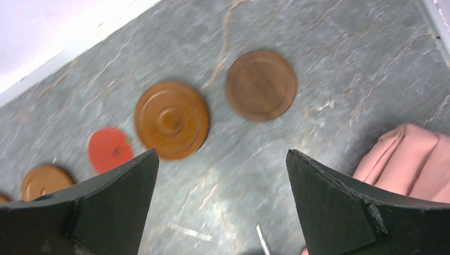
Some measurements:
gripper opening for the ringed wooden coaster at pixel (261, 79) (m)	0.087
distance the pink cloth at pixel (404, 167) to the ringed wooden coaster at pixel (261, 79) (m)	0.178
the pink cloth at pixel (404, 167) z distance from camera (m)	0.230
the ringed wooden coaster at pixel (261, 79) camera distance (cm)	29.0
